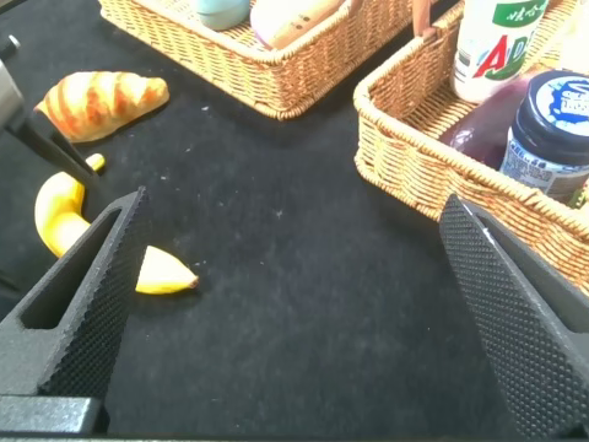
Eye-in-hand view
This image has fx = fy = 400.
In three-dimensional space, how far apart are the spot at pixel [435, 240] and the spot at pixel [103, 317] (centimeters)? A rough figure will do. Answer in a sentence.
As the crow flies, the spot at pixel [435, 240] to the spot at pixel [103, 317] is 24 cm.
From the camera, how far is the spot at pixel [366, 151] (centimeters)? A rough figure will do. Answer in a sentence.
From the viewpoint of this photo, the spot at pixel [366, 151] is 31 cm away.
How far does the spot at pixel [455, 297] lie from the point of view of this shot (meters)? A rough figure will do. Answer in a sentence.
The estimated depth of the spot at pixel [455, 297] from the camera is 0.26 m.
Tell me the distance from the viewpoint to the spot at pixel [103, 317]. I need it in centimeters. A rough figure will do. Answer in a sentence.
The spot at pixel [103, 317] appears at a camera distance of 9 cm.
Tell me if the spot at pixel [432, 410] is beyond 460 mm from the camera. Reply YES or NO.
NO
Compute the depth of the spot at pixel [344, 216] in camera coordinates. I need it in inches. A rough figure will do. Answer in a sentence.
Along the camera's viewing axis, the spot at pixel [344, 216] is 12 in out.
